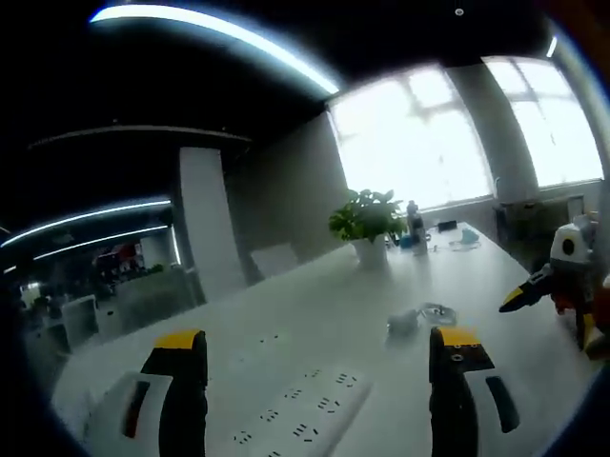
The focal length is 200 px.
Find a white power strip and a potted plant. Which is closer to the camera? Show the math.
White power strip: pixel (329, 408), depth ≈ 16.2 cm
Potted plant: pixel (363, 223), depth ≈ 85.4 cm
Depths: 16.2 < 85.4
Closer: white power strip
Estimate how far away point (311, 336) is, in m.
0.394
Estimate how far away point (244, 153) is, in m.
3.400
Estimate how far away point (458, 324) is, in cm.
26.6
